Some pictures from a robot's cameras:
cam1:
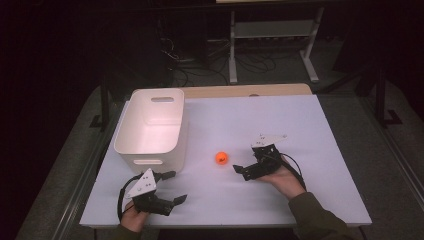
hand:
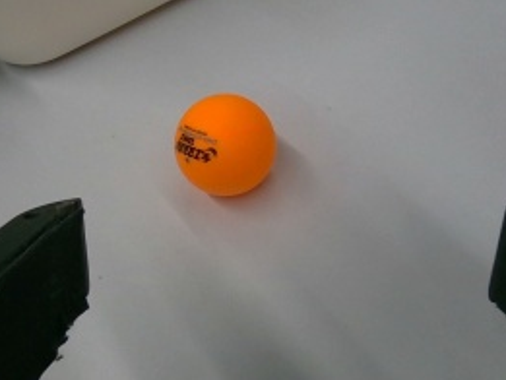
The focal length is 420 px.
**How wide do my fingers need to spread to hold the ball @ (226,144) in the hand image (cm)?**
3.8cm

